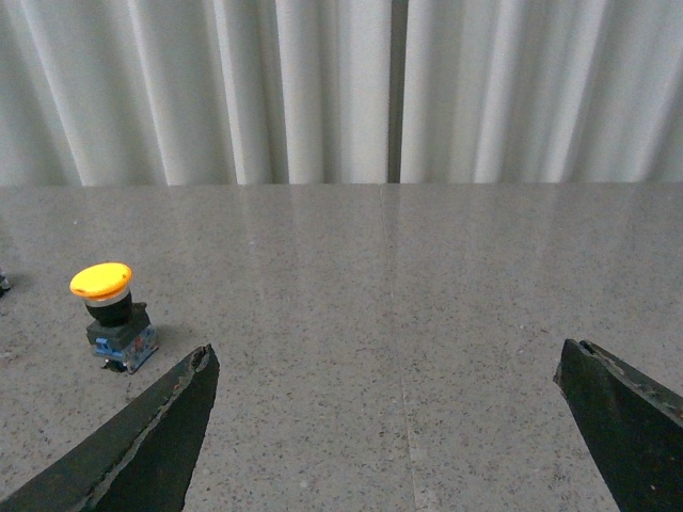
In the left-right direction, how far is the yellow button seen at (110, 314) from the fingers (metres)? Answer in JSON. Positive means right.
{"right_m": -0.168}

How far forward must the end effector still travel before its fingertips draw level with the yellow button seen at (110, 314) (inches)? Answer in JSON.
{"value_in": 6.2}

